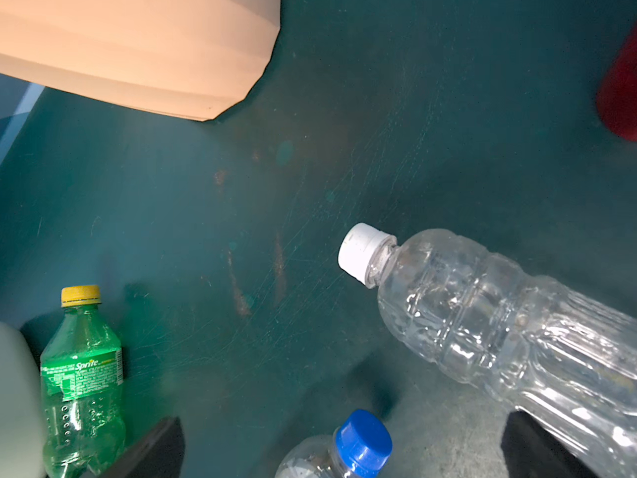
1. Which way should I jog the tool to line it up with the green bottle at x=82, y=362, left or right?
left
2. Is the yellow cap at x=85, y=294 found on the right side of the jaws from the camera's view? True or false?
False
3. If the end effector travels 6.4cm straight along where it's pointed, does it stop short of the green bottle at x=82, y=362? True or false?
True
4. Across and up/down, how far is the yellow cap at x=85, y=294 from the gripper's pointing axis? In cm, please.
left by 23.1, down by 9.6
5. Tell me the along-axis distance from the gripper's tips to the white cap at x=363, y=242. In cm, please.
10.8
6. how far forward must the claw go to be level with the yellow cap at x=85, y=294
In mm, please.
201
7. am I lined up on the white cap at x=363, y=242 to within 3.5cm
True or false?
True
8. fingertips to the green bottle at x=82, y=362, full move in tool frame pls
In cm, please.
left by 22.0, down by 13.5, forward by 15.9
